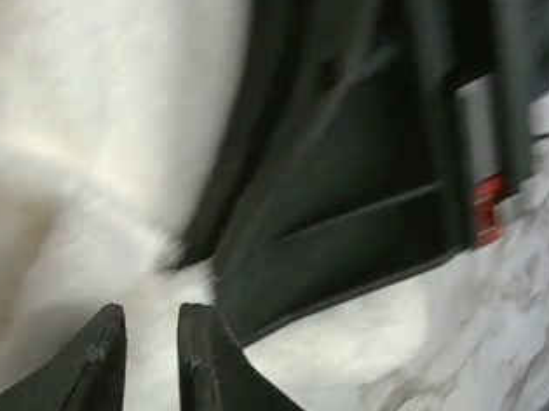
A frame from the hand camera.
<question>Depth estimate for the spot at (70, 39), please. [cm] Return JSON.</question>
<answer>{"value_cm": 17.8}</answer>
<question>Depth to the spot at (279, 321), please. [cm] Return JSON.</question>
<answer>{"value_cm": 20.8}</answer>
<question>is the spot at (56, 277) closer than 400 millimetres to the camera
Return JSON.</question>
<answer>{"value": true}</answer>
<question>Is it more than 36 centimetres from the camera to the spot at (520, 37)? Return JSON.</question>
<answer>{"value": false}</answer>
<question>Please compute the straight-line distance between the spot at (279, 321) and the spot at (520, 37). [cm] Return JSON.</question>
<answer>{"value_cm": 9.5}</answer>
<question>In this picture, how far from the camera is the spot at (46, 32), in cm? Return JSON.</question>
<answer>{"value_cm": 17.2}</answer>
